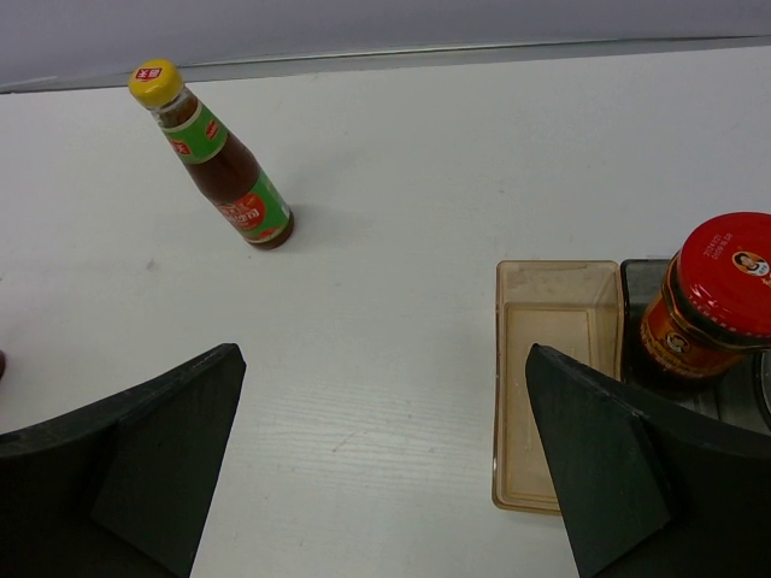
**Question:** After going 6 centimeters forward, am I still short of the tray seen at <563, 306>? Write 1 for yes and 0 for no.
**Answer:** 1

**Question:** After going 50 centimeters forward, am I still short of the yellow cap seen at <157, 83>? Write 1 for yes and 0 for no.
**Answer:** 0

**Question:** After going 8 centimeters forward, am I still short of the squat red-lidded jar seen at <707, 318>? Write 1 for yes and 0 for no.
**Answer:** 0

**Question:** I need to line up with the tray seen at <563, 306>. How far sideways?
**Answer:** Looks like 0.141 meters right.

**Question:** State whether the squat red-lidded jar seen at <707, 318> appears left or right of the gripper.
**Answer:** right

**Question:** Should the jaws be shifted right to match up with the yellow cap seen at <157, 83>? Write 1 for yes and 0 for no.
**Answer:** 0

